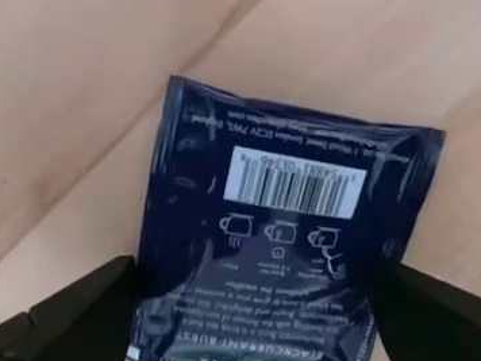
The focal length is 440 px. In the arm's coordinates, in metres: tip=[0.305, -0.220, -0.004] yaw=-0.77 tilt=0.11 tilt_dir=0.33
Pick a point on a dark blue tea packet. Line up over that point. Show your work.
Dark blue tea packet: at (283, 239)
Where the gripper would land: (256, 280)
Error right in the image ≈ 0.004 m
Error up in the image ≈ 0.014 m
Image right, in the arm's axes = (cos(yaw), sin(yaw)) = (cos(-0.77), sin(-0.77)) = (0.718, -0.696)
Image up, in the arm's axes = (-sin(yaw), cos(yaw)) = (0.696, 0.718)
Move = error right × image right + error up × image up = 0.004 × (0.718, -0.696) + 0.014 × (0.696, 0.718) = (0.013, 0.007) m
New position = tip + move = (0.305, -0.220) + (0.013, 0.007) = (0.318, -0.213) m
Distance to move = √(0.013² + 0.007²) = 0.015 m
Lined up before the move (within 0.02 m)? 0.015 < 0.02, so yes
